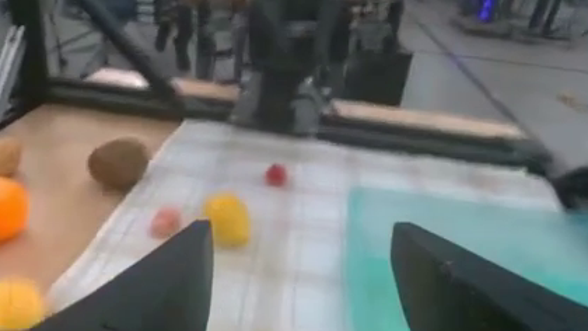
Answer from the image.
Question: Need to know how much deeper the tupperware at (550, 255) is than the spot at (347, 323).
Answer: 87 millimetres

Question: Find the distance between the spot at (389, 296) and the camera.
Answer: 388 millimetres

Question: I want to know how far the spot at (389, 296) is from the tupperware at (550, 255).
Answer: 165 millimetres

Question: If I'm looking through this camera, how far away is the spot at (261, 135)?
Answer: 623 millimetres

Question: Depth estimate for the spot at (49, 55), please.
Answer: 628 millimetres

